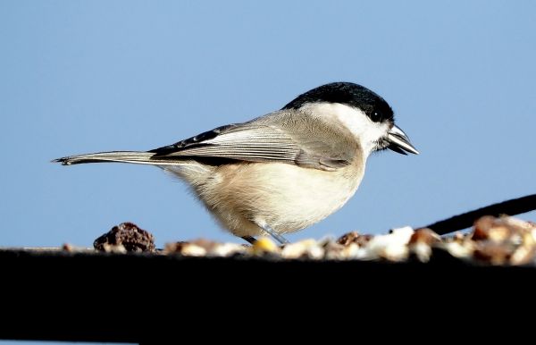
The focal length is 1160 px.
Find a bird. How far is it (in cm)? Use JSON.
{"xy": [278, 159], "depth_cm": 37.0}
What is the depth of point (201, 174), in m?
0.36
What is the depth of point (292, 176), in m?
0.37
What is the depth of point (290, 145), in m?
0.38
